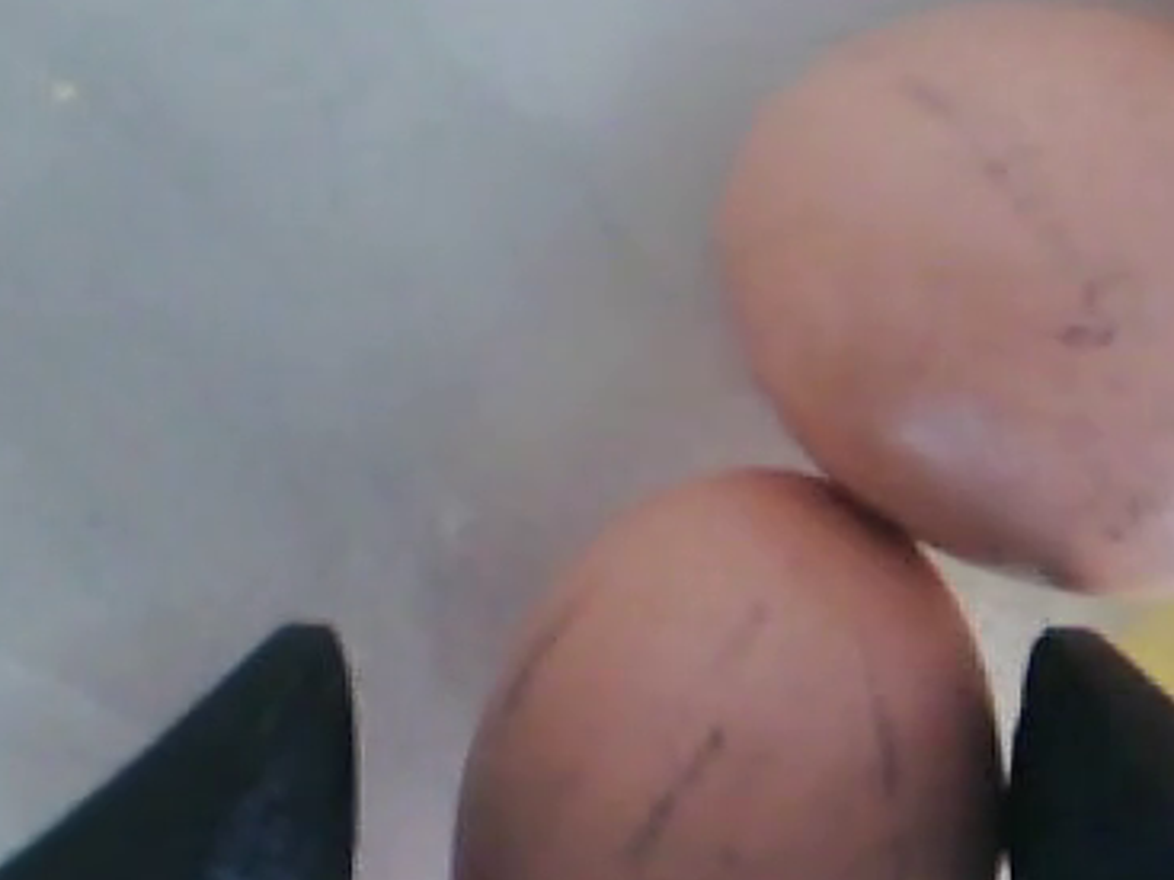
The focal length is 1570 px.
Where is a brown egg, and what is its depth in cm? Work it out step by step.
Location: (734, 795)
Opposite edges: (462, 812), (996, 812)
Apparent size = 996 − 462 = 534 px
Real size ≈ 3.8 cm
Depth = focal length × real size ÷ apparent size = 1570 × 3.8 ÷ 534 = 11.2 cm
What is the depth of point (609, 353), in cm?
14.1
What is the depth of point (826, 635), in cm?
10.9
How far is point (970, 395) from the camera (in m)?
0.10
